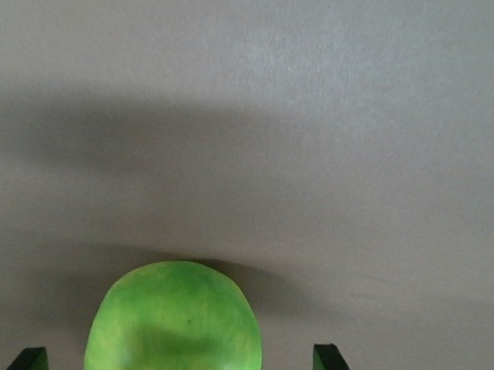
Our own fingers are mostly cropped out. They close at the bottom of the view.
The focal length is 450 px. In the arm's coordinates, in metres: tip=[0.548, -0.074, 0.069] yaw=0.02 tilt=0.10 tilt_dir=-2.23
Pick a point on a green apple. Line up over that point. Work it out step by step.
Green apple: at (173, 356)
Going straight down, the gripper lands at: (182, 348)
Error right in the image ≈ -0.003 m
Error up in the image ≈ -0.003 m
Image right, in the arm's axes = (cos(yaw), sin(yaw)) = (cos(0.02), sin(0.02)) = (1.000, 0.020)
Image up, in the arm's axes = (-sin(yaw), cos(yaw)) = (-0.020, 1.000)
Move = error right × image right + error up × image up = -0.003 × (1.000, 0.020) + (-0.003) × (-0.020, 1.000) = (-0.003, -0.003) m
Goal = tip + move = (0.548, -0.074) + (-0.003, -0.003) = (0.545, -0.077) m
Distance to move = √((-0.003)² + (-0.003)²) = 0.004 m
Lined up before the move (within 0.02 m)? 0.004 < 0.02, so yes
